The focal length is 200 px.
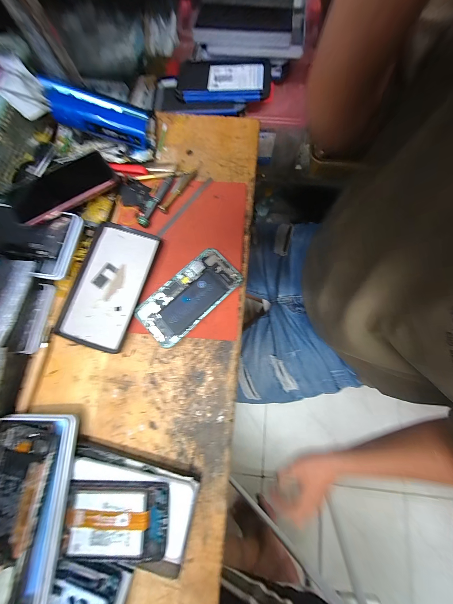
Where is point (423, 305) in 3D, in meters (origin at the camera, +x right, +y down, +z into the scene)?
(0.202, 0.003, 0.208)

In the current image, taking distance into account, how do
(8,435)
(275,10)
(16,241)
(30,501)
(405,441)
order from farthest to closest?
(275,10)
(405,441)
(16,241)
(8,435)
(30,501)

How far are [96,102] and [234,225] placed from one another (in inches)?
11.18

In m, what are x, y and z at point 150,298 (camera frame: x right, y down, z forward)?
(-0.108, -0.005, 0.291)

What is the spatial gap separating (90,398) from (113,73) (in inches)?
28.71

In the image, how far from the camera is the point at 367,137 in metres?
0.258

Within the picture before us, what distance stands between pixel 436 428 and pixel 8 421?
0.603 meters

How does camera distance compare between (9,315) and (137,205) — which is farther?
(137,205)

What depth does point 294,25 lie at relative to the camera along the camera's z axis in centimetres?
39.3

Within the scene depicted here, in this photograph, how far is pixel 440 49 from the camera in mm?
170

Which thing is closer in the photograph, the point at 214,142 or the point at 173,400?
the point at 173,400

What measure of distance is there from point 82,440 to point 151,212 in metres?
0.329

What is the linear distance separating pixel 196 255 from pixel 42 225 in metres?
0.219

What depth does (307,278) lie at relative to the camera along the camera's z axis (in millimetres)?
392

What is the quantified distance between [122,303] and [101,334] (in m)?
0.052

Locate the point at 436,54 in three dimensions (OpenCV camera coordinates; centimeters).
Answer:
(17.9, -21.1, 17.3)

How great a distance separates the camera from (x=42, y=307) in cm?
28.6

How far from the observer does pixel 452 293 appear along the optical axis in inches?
7.22

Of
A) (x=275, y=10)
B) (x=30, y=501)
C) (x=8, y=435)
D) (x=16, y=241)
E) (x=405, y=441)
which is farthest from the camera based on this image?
(x=275, y=10)

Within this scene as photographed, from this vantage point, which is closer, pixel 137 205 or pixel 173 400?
pixel 173 400

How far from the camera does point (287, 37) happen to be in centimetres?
34.8

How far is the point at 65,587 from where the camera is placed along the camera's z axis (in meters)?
0.214

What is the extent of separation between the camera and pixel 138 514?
0.745 feet
